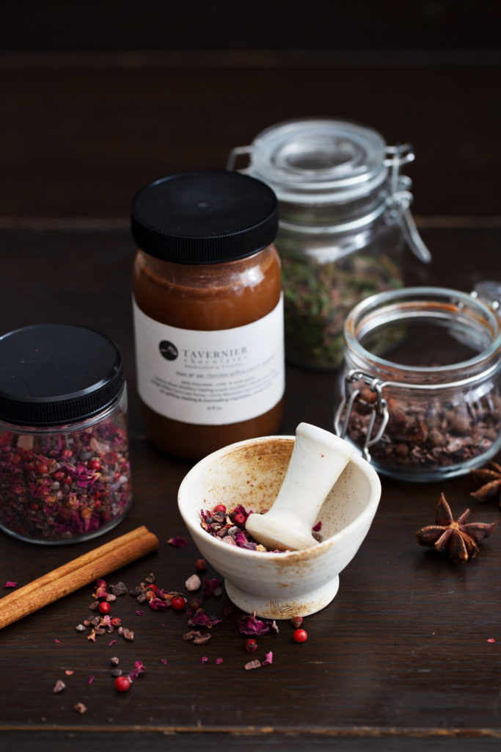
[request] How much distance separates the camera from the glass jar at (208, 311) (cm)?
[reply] 73.2 cm
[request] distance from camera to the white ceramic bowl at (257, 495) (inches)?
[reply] 28.1 in
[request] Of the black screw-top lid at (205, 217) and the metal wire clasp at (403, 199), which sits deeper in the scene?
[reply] the metal wire clasp
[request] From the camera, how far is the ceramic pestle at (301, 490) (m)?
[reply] 0.678 m
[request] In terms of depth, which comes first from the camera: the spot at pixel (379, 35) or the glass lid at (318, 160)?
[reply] the glass lid at (318, 160)
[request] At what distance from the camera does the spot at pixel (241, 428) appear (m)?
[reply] 0.767 m
